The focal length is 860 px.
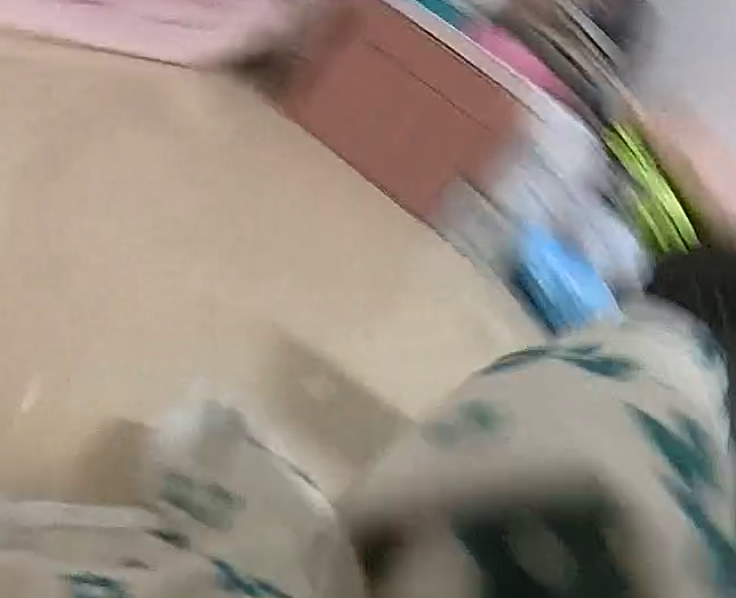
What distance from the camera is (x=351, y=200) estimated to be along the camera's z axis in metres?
0.636

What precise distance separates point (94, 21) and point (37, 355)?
17.86 inches

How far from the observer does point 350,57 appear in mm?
724

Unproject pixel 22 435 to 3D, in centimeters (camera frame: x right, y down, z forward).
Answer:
(-10.2, 3.5, 23.4)

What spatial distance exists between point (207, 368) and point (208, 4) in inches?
21.29

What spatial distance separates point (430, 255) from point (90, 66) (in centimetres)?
28.5

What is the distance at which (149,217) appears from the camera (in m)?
0.408

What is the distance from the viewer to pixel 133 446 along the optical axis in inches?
10.22

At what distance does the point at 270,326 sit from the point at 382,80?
38.8 centimetres

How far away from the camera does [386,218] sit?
655 millimetres

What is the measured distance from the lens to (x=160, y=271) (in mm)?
369

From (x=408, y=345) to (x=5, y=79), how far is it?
285 millimetres

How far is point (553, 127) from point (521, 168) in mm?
43

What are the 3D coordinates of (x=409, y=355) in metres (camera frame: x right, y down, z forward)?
(0.022, 0.030, 0.453)

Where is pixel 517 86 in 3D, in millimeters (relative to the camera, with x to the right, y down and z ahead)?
(115, -178, 677)

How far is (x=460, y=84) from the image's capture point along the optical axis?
0.688 meters

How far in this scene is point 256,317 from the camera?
38.5cm

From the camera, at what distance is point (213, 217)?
455 mm
